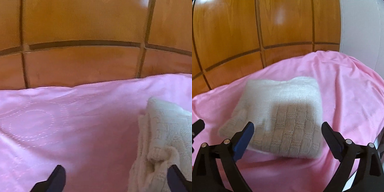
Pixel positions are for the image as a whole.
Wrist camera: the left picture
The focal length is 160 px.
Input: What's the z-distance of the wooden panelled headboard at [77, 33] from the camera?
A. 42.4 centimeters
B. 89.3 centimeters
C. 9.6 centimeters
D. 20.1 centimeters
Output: A
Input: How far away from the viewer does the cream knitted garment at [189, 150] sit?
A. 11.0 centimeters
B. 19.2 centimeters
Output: B
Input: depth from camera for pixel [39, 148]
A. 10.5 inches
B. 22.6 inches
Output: A
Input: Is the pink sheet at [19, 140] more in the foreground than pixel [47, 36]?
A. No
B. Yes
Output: B
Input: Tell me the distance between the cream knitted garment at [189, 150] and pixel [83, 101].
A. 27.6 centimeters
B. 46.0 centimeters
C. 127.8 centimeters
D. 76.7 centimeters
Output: A
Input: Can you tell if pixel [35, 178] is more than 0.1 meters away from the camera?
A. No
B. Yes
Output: B
